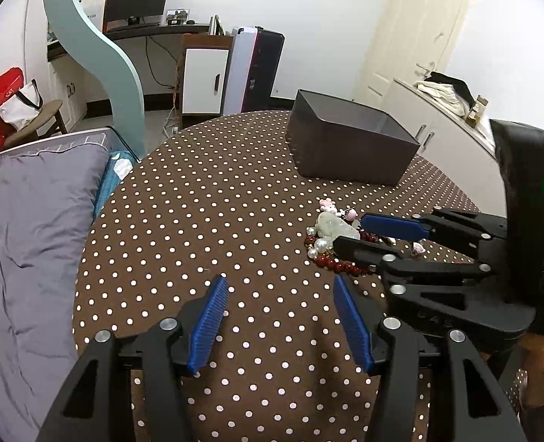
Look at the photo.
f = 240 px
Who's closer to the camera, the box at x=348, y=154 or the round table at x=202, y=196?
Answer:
the round table
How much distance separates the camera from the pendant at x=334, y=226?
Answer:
about 18.0 cm
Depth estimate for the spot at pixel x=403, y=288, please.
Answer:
about 10.0 cm
